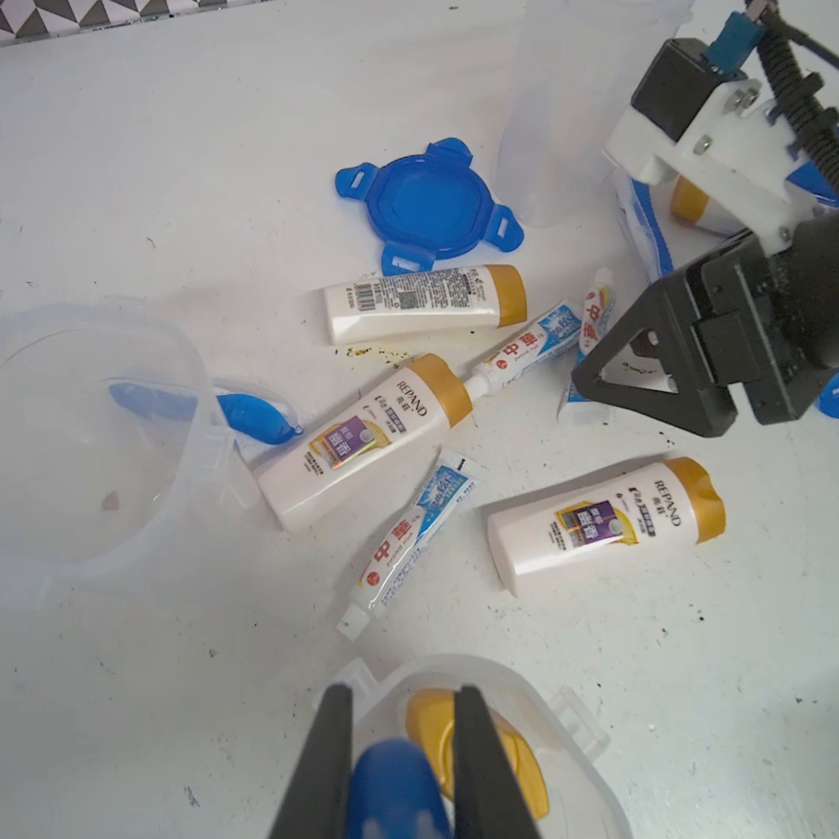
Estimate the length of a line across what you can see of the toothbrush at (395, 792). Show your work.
Real size ≈ 1.2 cm
Edges: (349, 792), (441, 792)
Size in the image = 441 − 349 = 92 px
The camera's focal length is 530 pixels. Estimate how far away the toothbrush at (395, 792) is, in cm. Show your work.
Distance = focal length × real size ÷ size in the image = 530 × 1.2 ÷ 92 = 6.9 cm
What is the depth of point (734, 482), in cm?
30.3
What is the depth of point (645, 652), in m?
0.265
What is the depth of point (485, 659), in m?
0.247
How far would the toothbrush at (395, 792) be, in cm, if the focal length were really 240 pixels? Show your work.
Distance = focal length × real size ÷ size in the image = 240 × 1.2 ÷ 92 = 3.1 cm
